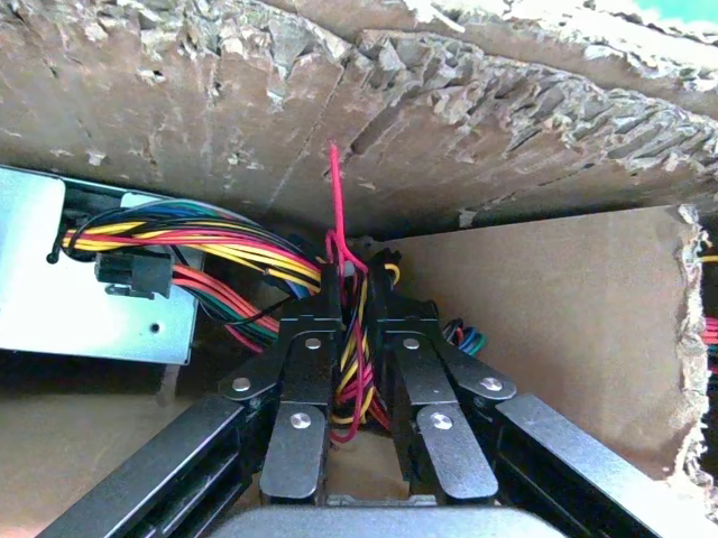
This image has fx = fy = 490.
Operator: Tell me the distance from the camera to the spot at (66, 96). [centimeters] Answer in JSON.
Robot: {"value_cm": 11.7}
Operator: I'm trying to tell which is farther from the camera, the spot at (102, 36) or the spot at (37, 101). Answer in JSON.
Robot: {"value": "spot at (37, 101)"}
Operator: Report the depth value at the spot at (686, 176). [centimeters] Answer in JSON.
Robot: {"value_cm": 13.5}
